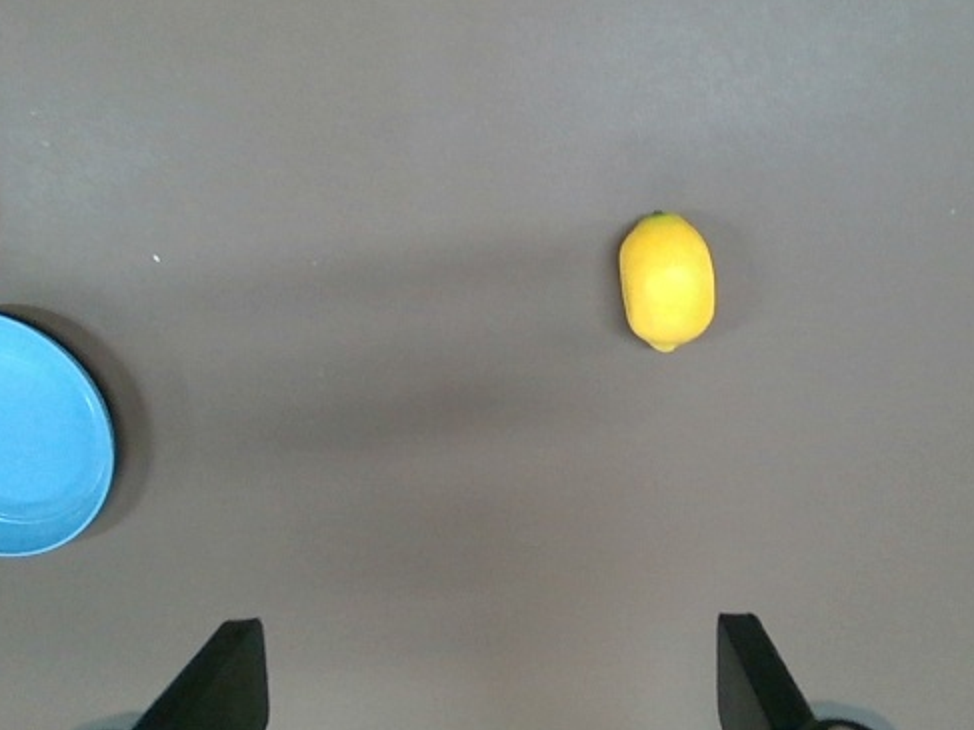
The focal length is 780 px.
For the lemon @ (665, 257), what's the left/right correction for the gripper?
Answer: 9.1 cm to the right
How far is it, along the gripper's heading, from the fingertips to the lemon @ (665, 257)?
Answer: ~34.0 cm
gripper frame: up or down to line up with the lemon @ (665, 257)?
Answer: up
